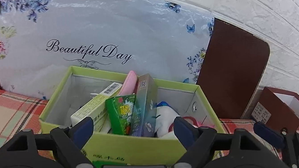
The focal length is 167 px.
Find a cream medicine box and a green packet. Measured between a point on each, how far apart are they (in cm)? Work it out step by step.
Cream medicine box: at (90, 112), depth ≈ 22.5 cm
Green packet: at (120, 114), depth ≈ 24.4 cm
Gap in the image plane ≈ 4.1 cm
Depth gap = 24.4 - 22.5 = 1.9 cm
Total distance = sqrt(gap in the image plane^2 + depth gap^2) = sqrt(4.1^2 + 1.9^2) = 4.5 cm
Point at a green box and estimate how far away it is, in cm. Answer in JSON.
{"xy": [130, 145], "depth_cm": 20.5}
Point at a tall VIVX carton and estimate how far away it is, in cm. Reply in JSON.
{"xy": [145, 106], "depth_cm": 26.0}
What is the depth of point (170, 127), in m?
0.246
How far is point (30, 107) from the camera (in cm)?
31.0
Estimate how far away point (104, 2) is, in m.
0.269
